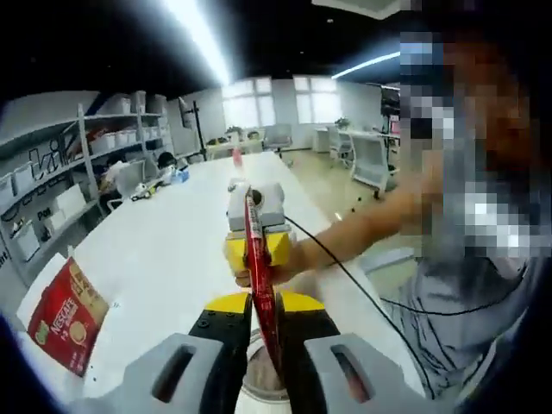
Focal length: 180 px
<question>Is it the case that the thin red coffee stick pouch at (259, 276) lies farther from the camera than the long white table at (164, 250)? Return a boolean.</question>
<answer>false</answer>
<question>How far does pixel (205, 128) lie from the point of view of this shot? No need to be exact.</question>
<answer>442 cm</answer>
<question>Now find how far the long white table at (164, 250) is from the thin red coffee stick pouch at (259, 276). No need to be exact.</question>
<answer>50 cm</answer>
